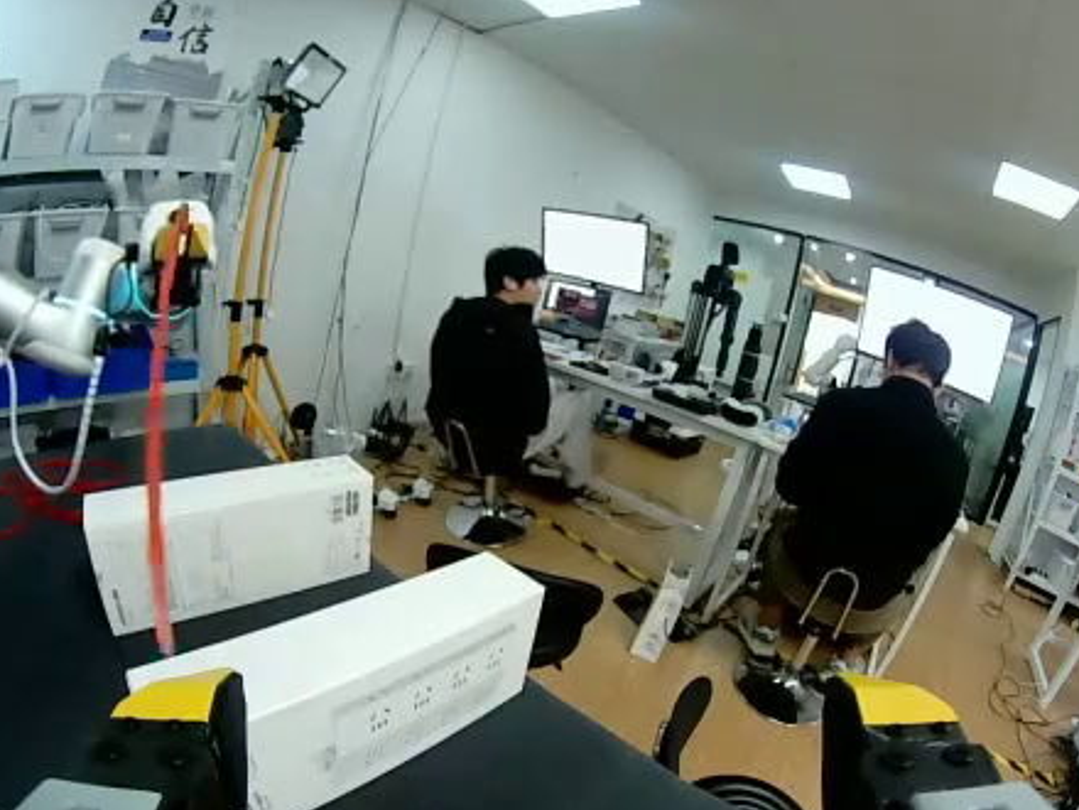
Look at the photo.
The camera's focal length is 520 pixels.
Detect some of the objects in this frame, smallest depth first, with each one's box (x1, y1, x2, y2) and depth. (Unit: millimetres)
- white rectangular box: [83, 457, 373, 633], 391 mm
- white storage bin: [167, 98, 243, 162], 1270 mm
- computer monitor: [858, 268, 1013, 403], 1612 mm
- white desk: [547, 361, 790, 619], 1709 mm
- yellow tripod: [199, 106, 302, 461], 1767 mm
- computer monitor: [542, 206, 650, 295], 2439 mm

